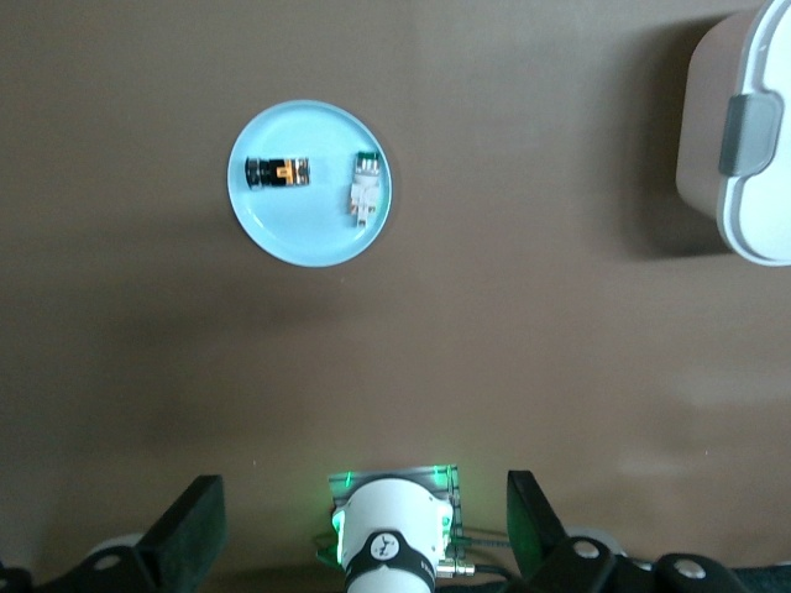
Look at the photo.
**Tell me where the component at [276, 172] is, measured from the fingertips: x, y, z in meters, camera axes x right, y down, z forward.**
-0.126, -0.205, 0.363

